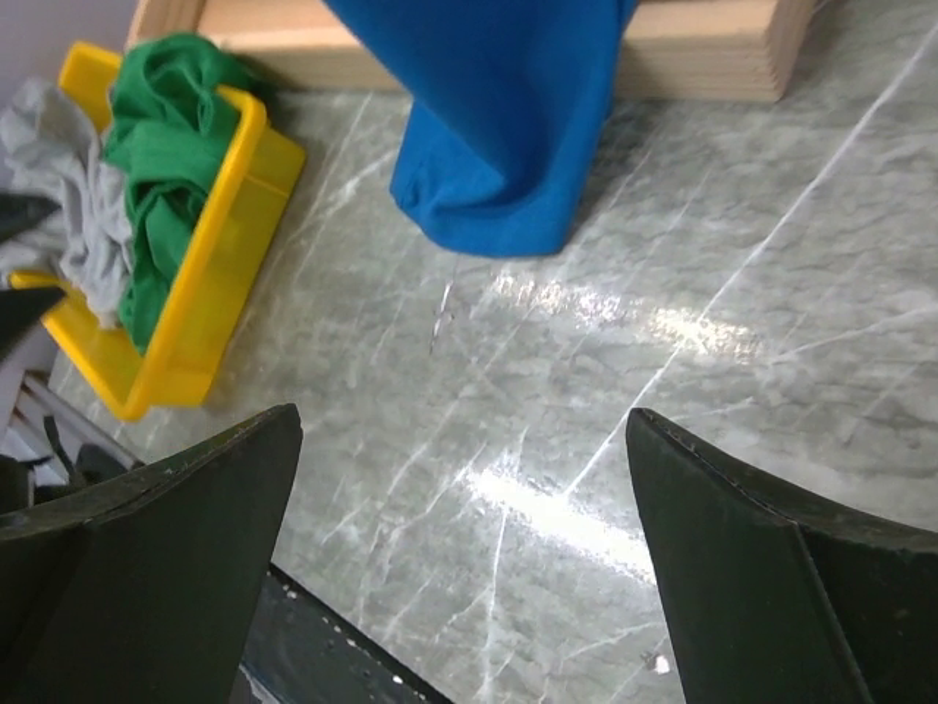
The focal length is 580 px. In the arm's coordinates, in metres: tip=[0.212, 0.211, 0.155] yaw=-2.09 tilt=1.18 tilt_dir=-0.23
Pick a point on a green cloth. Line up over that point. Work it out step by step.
Green cloth: pixel (173, 125)
Going straight down, the gripper lands at: (649, 445)
Offset right in the picture ≈ -0.305 m
Offset up in the picture ≈ 0.231 m
Picture right, in the arm's axes = (cos(yaw), sin(yaw)) = (cos(-2.09), sin(-2.09)) = (-0.496, -0.868)
Picture up, in the arm's axes = (-sin(yaw), cos(yaw)) = (0.868, -0.496)
Move = offset right * picture right + offset up * picture up = -0.305 * (-0.496, -0.868) + 0.231 * (0.868, -0.496) = (0.352, 0.150) m
New position = tip + move = (0.212, 0.211) + (0.352, 0.150) = (0.564, 0.361) m
Distance to move = sqrt(0.352^2 + 0.150^2) = 0.383 m
Lined up before moving (within 0.02 m)? 0.383 >= 0.02, so no
